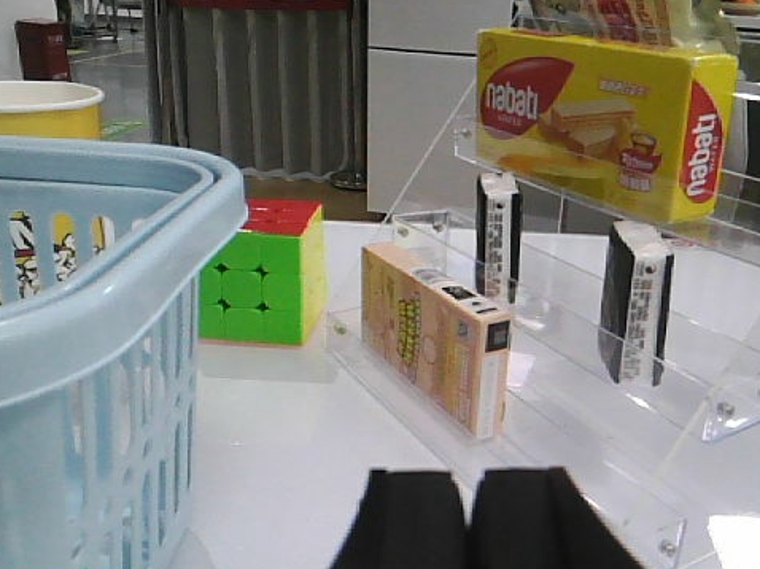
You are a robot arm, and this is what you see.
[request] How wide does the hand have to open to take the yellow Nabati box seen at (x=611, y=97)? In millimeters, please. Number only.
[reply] 91
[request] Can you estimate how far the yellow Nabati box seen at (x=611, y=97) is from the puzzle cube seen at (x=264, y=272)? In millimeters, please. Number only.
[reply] 278
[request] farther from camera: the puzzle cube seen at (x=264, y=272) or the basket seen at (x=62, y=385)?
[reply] puzzle cube
